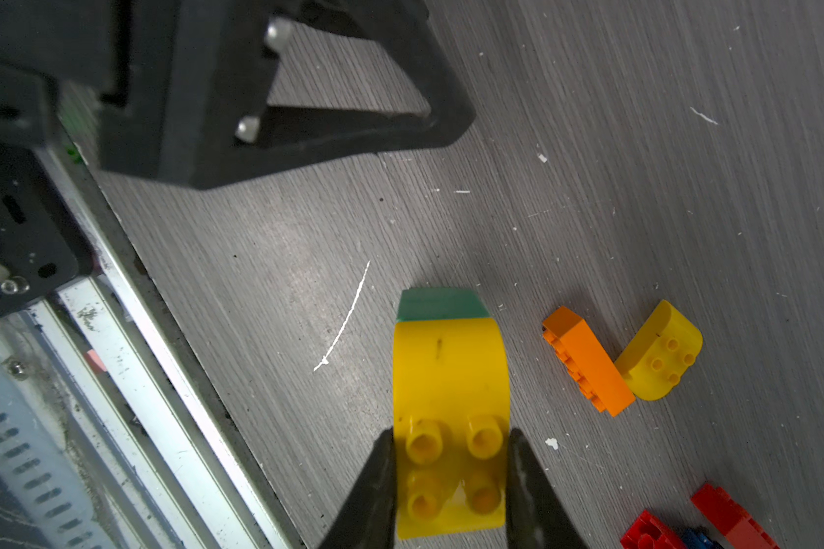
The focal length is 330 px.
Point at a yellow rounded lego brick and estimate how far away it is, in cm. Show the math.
Location: (452, 379)
Edges: (393, 430), (508, 426)
Size in pixels = sqrt((508 - 393)^2 + (430 - 426)^2) = 115 px
Physical size: about 3.1 cm
Distance from the camera = focal length * physical size / size in pixels = 330 * 3.1 / 115 = 8.9 cm
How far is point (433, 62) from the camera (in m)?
0.08
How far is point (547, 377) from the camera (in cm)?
23.4
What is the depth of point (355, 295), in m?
0.22
